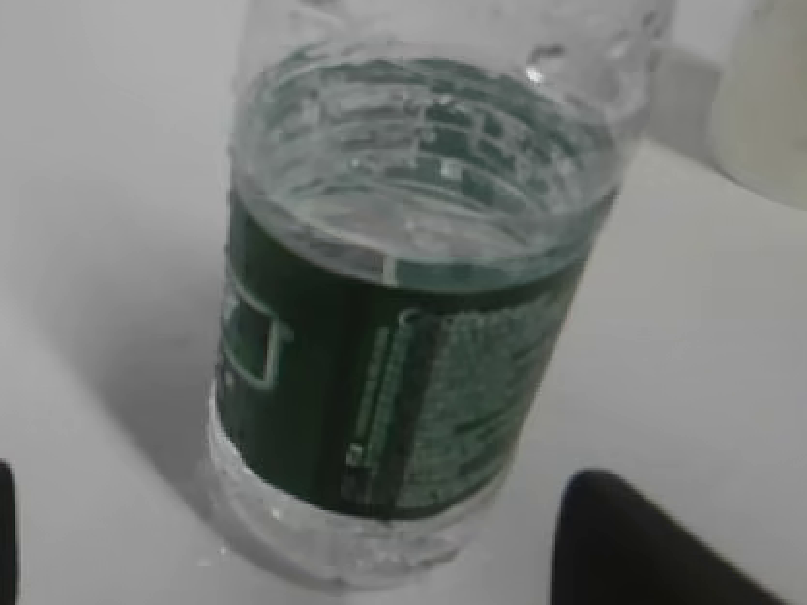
the bottle located at [424, 229] distance (gripper tips) ... 4.0 centimetres.
